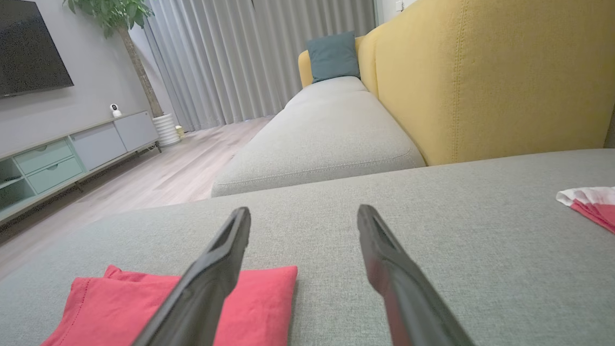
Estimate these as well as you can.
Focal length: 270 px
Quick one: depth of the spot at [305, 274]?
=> 25 centimeters
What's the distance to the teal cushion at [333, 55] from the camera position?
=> 264 centimeters
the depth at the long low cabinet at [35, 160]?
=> 178 centimeters
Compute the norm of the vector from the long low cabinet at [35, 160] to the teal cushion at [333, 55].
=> 255 centimeters
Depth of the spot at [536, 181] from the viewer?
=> 32 centimeters
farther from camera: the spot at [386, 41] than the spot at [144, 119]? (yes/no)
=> No
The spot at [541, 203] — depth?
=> 28 centimeters
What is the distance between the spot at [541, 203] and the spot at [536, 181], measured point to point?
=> 6 centimeters
